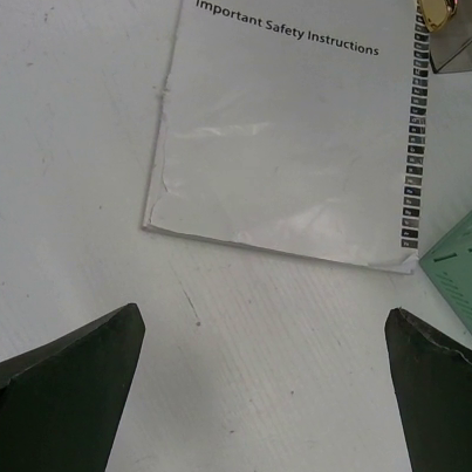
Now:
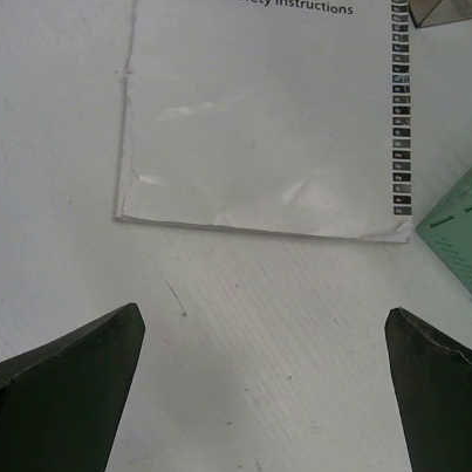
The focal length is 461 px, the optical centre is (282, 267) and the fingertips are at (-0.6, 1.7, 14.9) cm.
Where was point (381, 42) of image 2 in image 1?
[402, 84]
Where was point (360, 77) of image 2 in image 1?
[380, 115]
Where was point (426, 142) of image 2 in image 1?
[436, 181]
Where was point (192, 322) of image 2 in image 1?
[205, 332]
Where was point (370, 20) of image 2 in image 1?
[394, 63]
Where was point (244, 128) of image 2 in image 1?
[268, 152]
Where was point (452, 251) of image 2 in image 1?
[452, 285]
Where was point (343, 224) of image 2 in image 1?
[353, 251]
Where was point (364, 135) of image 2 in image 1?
[379, 170]
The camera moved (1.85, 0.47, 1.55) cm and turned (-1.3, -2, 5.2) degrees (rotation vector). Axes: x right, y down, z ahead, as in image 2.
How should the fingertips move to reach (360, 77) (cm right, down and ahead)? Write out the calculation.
In image 1: (380, 115)
Lens distortion: small
Without the rotation = (380, 115) rotated by (1.3, 2, -5.2) degrees = (383, 93)
Shift in x = 383 - 360 = 23 px
Pixels from centre = 383 - 282 = 101 px
Depth = (focal length × move right - pixels from centre × move ahead) / shift = (461 × 1.85 - 101 × 1.55) / 23 = (852.85 - 156.55) / 23 = 696.3 / 23 = 30.3 cm
Right of the camera = (x - centre x) × depth / focal length = (360 - 282) × 30.3 / 461 = 5.1 cm
Down from the camera = (y - centre y) × depth / focal length = (77 - 267) × 30.3 / 461 = -12.5 cm
Offset = (right, down, depth) - fingertips = (5.1, -12.5, 30.3) - (-0.6, 1.7, 14.9) = (5.7, -14.2, 15.4) cm
Between the fingers? no
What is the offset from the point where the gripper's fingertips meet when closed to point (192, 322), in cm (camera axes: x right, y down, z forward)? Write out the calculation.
In image 1: (205, 332)
Lens distortion: small
Without the rotation = (205, 332) rotated by (1.3, 2, -5.2) degrees = (227, 327)
Shift in x = 227 - 192 = 35 px
Pixels from centre = 227 - 282 = -55 px
Depth = (focal length × move right - pixels from centre × move ahead) / shift = (461 × 1.85 - (-55) × 1.55) / 35 = (852.85 - (-85.25)) / 35 = 938.1 / 35 = 26.8 cm
Right of the camera = (x - centre x) × depth / focal length = (192 - 282) × 26.8 / 461 = -5.2 cm
Down from the camera = (y - centre y) × depth / focal length = (322 - 267) × 26.8 / 461 = 3.2 cm
Offset = (right, down, depth) - fingertips = (-5.2, 3.2, 26.8) - (-0.6, 1.7, 14.9) = (-4.6, 1.5, 11.9) cm
Between the fingers? no
